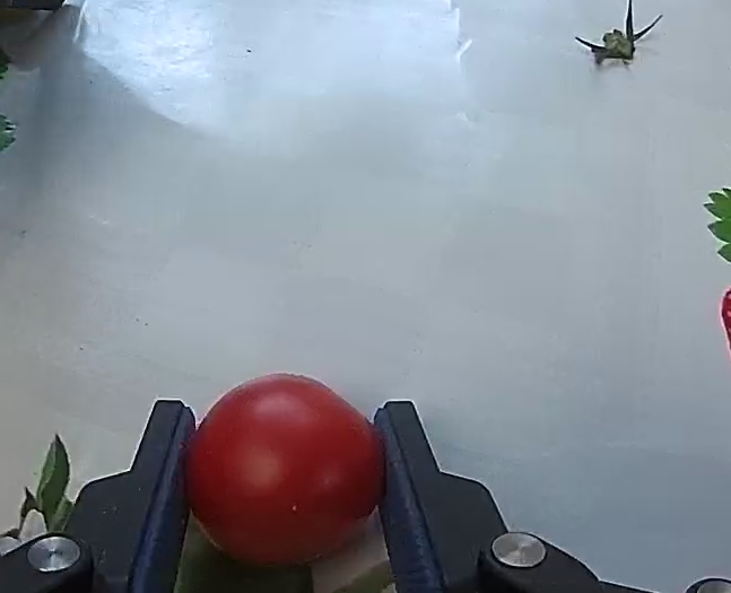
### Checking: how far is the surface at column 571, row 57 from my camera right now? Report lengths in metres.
The surface at column 571, row 57 sits about 0.190 metres away.

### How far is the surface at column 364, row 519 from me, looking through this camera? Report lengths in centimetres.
I'd say 11.4 centimetres.

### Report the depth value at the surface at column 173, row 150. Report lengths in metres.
Around 0.173 metres.

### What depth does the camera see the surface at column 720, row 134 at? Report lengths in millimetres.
Looks like 174 millimetres.

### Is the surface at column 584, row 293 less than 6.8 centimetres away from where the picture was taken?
no

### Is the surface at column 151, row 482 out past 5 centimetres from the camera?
yes

